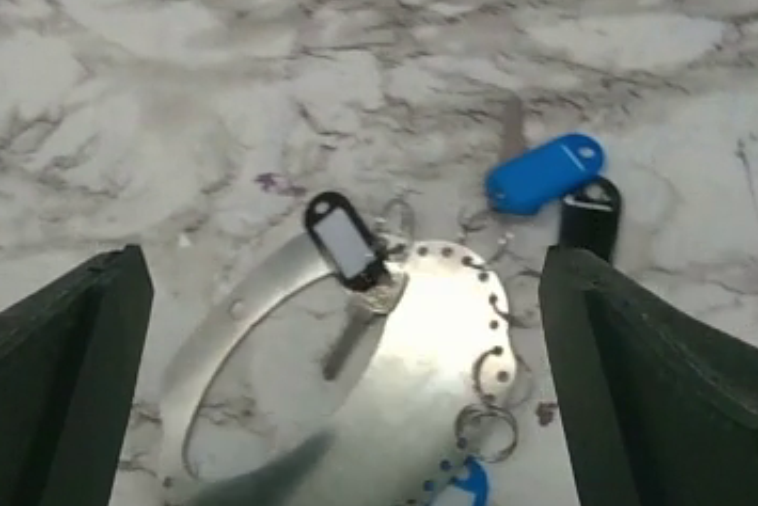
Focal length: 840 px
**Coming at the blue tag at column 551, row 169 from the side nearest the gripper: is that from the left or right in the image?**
Left.

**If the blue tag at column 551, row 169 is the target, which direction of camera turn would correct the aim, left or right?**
Right.

